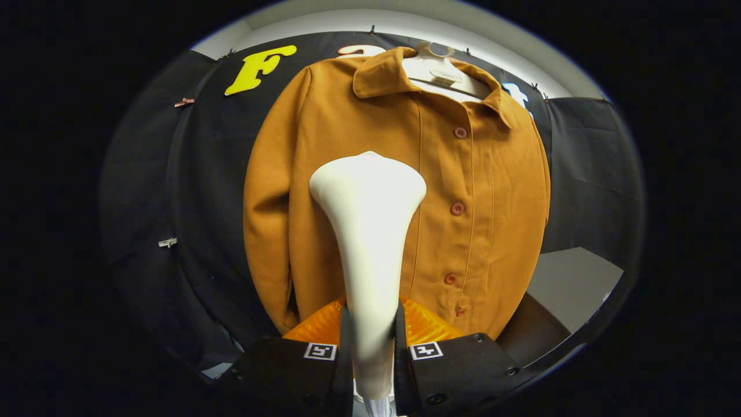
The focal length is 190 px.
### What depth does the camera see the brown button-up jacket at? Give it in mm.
204 mm

